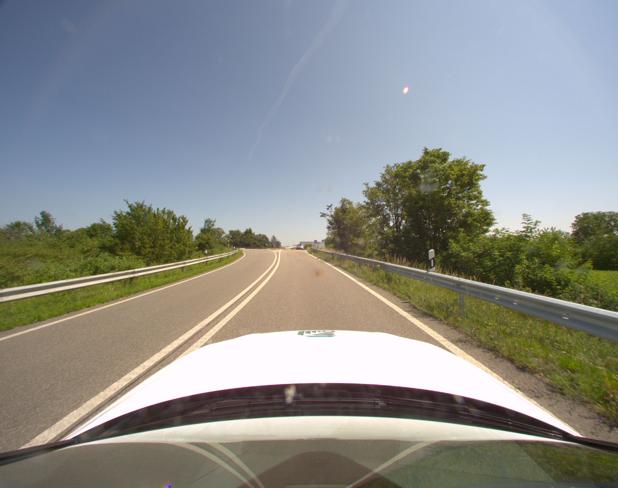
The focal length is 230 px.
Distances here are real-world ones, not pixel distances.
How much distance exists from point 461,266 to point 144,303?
12383 millimetres

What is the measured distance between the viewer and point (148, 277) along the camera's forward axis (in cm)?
1039

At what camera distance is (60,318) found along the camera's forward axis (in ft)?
18.0

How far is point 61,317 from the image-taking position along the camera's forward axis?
556 cm

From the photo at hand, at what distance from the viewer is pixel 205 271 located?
1403 cm

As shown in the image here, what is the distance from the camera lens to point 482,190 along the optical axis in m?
14.1

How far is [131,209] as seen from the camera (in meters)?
18.8

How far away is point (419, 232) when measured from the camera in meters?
14.5

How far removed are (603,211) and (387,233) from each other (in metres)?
77.7

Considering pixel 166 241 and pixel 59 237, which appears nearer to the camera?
pixel 166 241

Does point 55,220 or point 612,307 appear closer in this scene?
point 612,307

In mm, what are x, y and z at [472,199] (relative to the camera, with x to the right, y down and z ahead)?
(9353, -2500, 13560)

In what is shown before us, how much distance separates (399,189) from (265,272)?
37.1 feet

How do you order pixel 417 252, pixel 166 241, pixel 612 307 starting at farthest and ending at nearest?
pixel 166 241, pixel 417 252, pixel 612 307

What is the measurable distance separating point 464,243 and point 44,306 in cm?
1493

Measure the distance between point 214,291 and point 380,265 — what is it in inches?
248

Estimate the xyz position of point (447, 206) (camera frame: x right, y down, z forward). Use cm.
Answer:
(671, -177, 1152)

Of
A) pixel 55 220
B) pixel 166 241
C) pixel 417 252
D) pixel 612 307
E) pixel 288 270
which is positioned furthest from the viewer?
pixel 55 220

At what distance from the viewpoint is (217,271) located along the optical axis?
46.1 ft

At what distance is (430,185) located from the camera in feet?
40.6

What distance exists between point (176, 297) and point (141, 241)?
13671mm

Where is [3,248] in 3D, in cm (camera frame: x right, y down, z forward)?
(-2936, 59, 2191)
